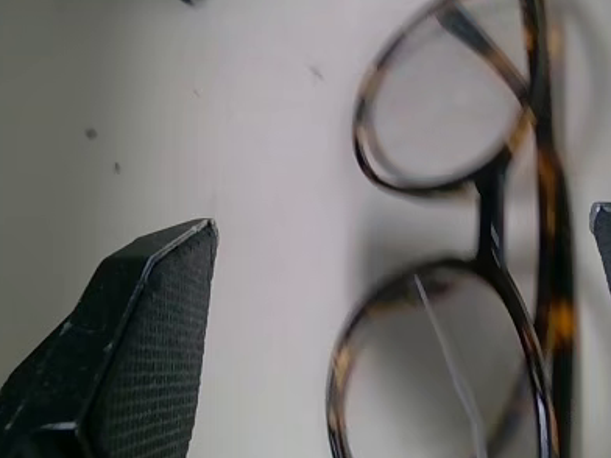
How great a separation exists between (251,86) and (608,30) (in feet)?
0.28

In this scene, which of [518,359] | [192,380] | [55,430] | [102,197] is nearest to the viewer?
[55,430]

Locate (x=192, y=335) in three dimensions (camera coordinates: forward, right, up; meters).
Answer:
(0.089, -0.016, -0.015)

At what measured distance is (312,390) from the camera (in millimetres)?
125

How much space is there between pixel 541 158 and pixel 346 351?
0.187ft

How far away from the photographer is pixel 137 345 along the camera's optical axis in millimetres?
70

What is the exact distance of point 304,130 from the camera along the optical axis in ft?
0.48

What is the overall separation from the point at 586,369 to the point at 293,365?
2.22 inches

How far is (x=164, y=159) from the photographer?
0.15 m

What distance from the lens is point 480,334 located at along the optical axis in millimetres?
118

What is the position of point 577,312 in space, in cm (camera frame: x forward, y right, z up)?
(11.3, 5.1, -1.6)

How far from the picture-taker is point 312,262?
0.13 meters

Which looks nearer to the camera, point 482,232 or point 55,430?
point 55,430

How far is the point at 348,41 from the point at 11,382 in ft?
0.37

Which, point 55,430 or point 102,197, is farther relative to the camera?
point 102,197

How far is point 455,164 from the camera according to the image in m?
0.13

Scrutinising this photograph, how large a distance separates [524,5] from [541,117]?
0.03m

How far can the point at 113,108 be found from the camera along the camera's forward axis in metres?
0.16

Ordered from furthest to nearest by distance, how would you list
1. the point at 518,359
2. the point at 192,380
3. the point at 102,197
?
the point at 102,197 > the point at 518,359 > the point at 192,380

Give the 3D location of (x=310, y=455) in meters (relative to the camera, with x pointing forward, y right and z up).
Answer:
(0.121, 0.001, -0.044)

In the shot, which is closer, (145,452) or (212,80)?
(145,452)

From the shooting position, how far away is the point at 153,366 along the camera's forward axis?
74mm

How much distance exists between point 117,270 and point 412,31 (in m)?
0.10
